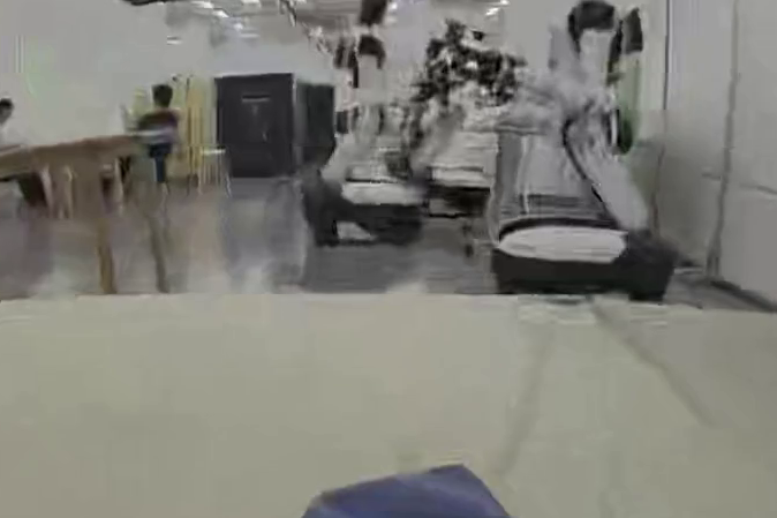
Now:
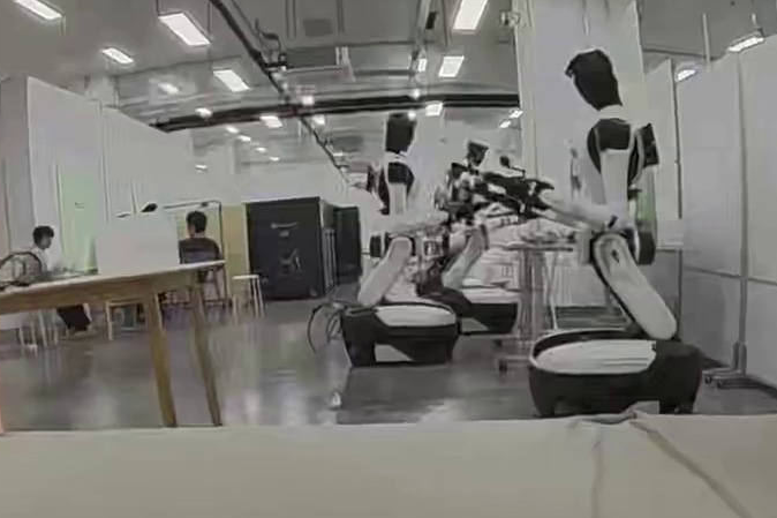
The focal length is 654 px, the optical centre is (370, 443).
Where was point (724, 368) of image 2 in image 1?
[696, 268]
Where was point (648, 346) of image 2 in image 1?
[618, 236]
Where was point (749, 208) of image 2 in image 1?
[736, 107]
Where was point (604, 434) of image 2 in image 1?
[561, 318]
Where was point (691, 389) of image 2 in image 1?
[660, 284]
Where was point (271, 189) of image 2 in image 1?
[243, 65]
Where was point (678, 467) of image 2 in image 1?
[640, 362]
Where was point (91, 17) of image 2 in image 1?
out of view
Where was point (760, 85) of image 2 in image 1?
out of view
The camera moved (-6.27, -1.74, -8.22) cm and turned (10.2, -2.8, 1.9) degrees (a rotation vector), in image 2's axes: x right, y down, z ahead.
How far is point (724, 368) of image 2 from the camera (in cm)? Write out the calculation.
In image 1: (696, 268)
Lens distortion: too large to triangulate
Depth ≈ 321.8 cm
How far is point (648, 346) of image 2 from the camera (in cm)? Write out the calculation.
In image 1: (618, 236)
Lens distortion: too large to triangulate
Depth ≈ 242.7 cm
